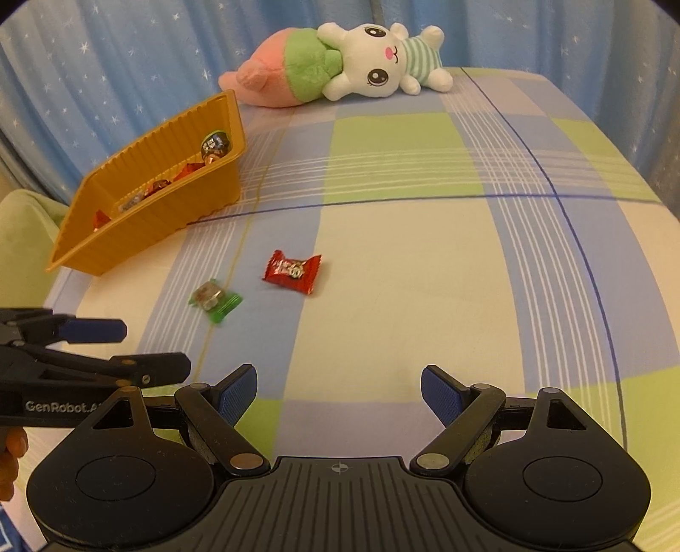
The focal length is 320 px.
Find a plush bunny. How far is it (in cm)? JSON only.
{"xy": [381, 60], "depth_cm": 35.2}
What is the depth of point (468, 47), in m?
0.472
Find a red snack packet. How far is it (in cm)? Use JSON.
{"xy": [296, 274], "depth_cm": 22.7}
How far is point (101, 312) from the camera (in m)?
0.275
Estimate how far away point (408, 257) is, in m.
0.234
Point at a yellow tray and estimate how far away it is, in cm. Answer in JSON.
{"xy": [161, 152], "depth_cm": 38.2}
